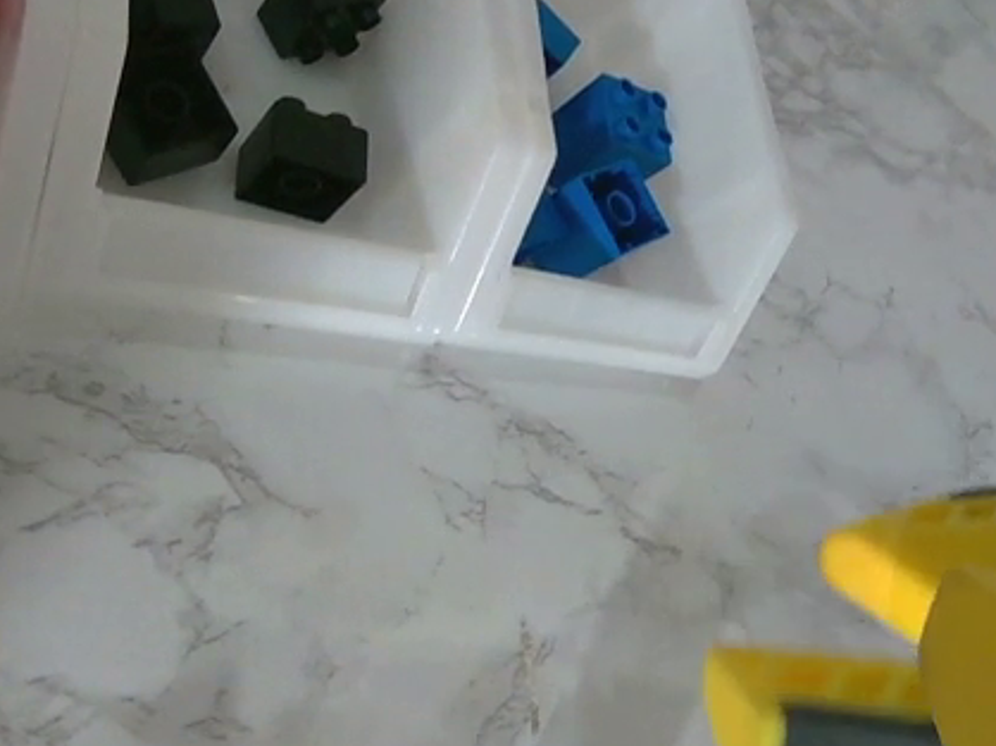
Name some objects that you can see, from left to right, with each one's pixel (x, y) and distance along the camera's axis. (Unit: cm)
1. black toy brick: [170, 117]; 26.8 cm
2. black toy brick: [301, 163]; 27.7 cm
3. blue toy brick: [580, 227]; 32.7 cm
4. blue toy brick: [611, 120]; 35.6 cm

